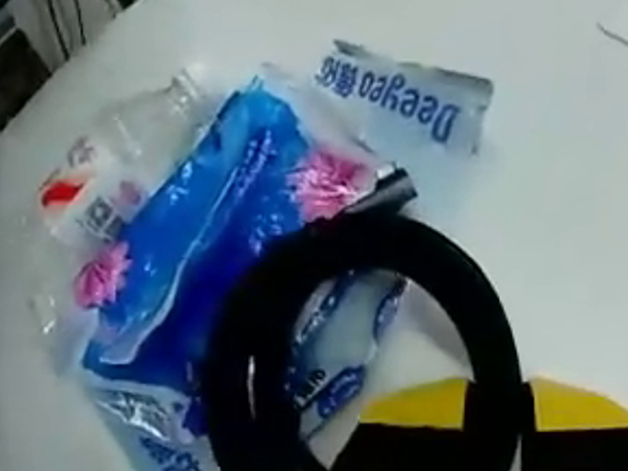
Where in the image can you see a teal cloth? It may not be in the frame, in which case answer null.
null

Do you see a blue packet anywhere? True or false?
true

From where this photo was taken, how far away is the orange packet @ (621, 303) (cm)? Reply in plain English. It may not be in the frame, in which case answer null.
null

